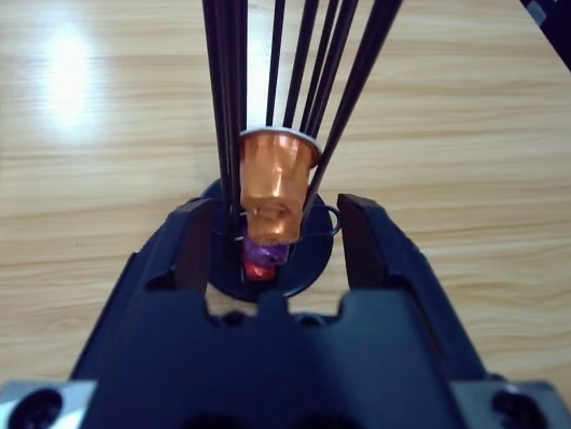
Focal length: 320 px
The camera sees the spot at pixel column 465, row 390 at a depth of 4.8 cm.
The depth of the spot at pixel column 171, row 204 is 24.9 cm.
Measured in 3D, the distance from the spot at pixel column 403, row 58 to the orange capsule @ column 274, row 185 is 33.6 cm.
